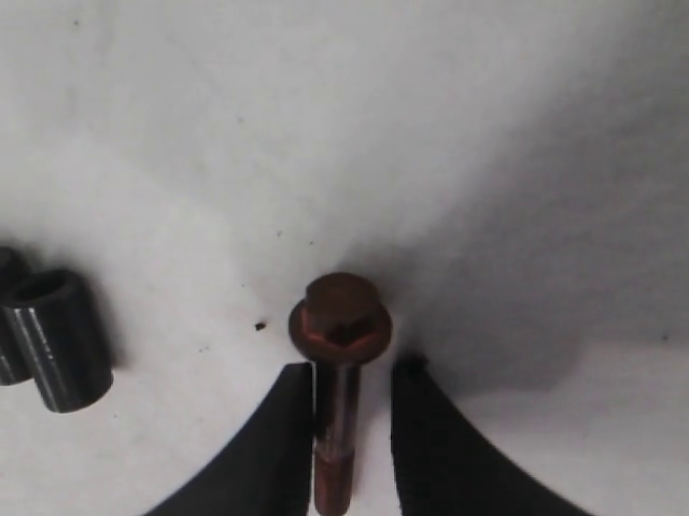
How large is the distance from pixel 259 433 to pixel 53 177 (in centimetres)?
8.4

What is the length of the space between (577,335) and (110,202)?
0.348ft

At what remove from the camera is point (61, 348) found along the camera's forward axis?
0.13 meters

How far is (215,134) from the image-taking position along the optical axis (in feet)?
0.35

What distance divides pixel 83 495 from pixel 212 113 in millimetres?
171

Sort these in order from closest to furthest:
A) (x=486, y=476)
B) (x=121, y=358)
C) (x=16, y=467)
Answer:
(x=486, y=476)
(x=121, y=358)
(x=16, y=467)

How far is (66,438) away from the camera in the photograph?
0.606ft

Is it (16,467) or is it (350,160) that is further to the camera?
(16,467)

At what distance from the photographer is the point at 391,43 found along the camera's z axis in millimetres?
89

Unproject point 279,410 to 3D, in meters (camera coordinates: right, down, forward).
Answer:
(-0.012, 0.031, 0.093)

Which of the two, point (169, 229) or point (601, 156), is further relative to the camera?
point (169, 229)

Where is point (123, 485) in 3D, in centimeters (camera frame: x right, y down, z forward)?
(-7.9, 8.8, 18.7)

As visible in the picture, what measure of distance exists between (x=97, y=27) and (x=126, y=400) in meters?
0.11

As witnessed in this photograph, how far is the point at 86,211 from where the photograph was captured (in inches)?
5.04

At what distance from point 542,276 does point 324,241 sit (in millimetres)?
43

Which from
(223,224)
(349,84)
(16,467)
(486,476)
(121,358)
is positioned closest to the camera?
(486,476)

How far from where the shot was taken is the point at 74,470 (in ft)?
0.64

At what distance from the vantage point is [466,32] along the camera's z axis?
0.09 meters

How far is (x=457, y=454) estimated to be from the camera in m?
0.08

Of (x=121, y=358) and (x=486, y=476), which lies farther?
(x=121, y=358)

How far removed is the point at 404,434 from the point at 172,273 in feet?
0.22

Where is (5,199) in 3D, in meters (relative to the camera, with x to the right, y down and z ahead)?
(-0.087, -0.009, 0.135)

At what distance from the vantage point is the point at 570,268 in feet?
0.32
